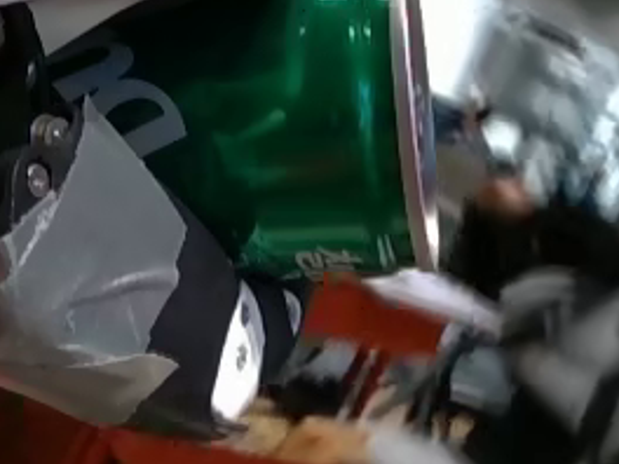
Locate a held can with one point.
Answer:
(242,141)

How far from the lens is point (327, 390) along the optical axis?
157.7cm

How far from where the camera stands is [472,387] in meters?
2.031

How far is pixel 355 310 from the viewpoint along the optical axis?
50.89 inches

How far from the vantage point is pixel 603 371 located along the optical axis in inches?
69.90

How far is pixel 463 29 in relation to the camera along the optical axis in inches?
174.28

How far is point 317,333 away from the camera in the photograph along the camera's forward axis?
1295 millimetres
